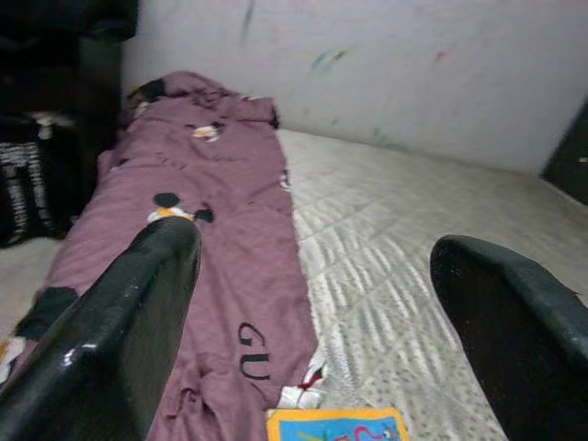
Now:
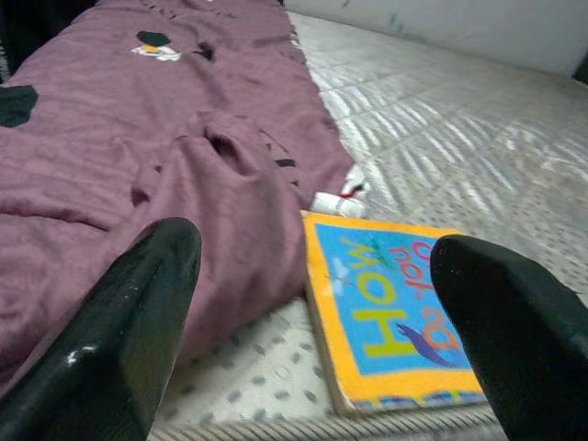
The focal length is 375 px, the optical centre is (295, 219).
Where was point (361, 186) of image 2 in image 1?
[320, 370]
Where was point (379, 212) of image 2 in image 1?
[335, 388]
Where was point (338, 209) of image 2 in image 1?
[298, 403]
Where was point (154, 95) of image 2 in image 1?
hidden
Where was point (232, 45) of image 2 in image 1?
[230, 202]
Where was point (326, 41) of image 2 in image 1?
[314, 167]
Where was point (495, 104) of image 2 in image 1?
[459, 229]
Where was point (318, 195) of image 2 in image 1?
[284, 391]
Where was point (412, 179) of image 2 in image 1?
[367, 344]
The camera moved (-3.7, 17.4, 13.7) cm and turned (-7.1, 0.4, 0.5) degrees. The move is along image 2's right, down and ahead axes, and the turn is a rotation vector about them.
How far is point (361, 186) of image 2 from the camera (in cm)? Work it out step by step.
In image 1: (320, 370)
Lens distortion: small
With the camera's turn undone = (320, 370) rotated by (7.1, -0.4, -0.5) degrees = (317, 318)
Shift in y = 318 − 186 = 132 px
Pixels from centre = 318 − 219 = 99 px
Depth = (focal length × move down − pixels from centre × move ahead) ÷ shift = (375 × 17.4 − 99 × 13.7) ÷ 132 = (6525 − 1356.3) ÷ 132 = 5168.7 ÷ 132 = 39.2 cm
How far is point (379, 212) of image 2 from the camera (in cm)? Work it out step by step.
In image 1: (335, 388)
Lens distortion: small
With the camera's turn undone = (335, 388) rotated by (7.1, -0.4, -0.5) degrees = (332, 334)
Shift in y = 334 − 212 = 122 px
Pixels from centre = 334 − 219 = 115 px
Depth = (focal length × move down − pixels from centre × move ahead) ÷ shift = (375 × 17.4 − 115 × 13.7) ÷ 122 = (6525 − 1575.5) ÷ 122 = 4949.5 ÷ 122 = 40.6 cm
